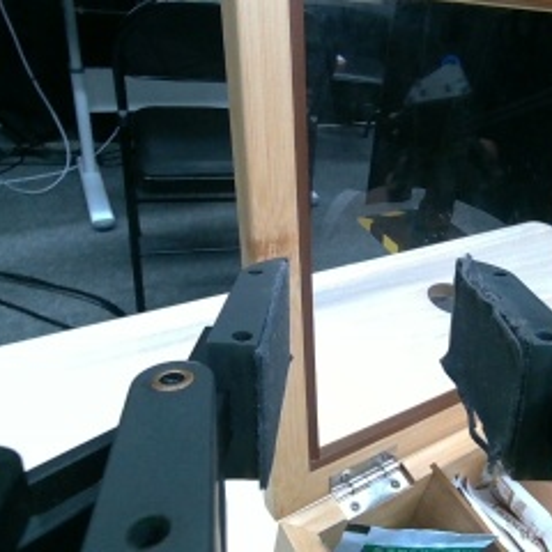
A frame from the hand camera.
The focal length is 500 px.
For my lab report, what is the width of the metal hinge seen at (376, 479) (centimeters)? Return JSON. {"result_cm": 1.8}
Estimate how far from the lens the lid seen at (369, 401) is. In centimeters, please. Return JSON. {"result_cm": 23.1}
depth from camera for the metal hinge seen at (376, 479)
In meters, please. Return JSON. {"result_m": 0.233}
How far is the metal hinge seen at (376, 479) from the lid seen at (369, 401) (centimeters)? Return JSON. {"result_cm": 3.7}
